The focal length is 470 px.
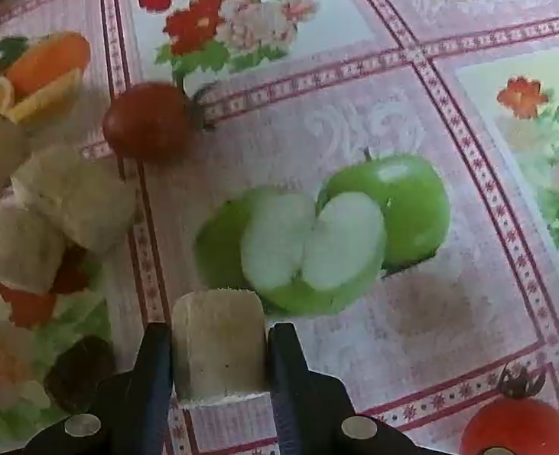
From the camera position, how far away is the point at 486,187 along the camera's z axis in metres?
0.153

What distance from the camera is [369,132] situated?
165 mm

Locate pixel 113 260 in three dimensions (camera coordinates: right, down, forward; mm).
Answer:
(-57, 12, 156)

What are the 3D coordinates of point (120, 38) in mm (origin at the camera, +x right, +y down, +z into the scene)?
(-72, -88, 197)

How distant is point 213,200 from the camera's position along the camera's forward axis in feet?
0.527

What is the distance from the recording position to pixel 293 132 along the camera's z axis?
0.551ft

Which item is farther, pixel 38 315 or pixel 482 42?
pixel 482 42

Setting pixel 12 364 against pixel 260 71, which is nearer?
pixel 12 364

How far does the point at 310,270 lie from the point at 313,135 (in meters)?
0.050

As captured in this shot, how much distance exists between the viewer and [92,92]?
18.6 centimetres

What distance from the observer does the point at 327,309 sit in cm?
14.3

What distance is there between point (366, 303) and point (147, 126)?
91 mm

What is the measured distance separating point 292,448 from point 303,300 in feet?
0.222

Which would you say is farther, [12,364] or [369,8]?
[369,8]

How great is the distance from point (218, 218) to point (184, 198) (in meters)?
0.015

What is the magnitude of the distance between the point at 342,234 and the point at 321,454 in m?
0.087

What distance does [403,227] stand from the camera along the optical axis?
0.151 metres

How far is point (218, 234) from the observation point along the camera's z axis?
15.6 centimetres

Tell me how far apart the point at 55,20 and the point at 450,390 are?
0.801ft

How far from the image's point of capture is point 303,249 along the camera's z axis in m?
0.151

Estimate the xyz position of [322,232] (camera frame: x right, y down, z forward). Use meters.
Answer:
(0.014, 0.002, 0.153)
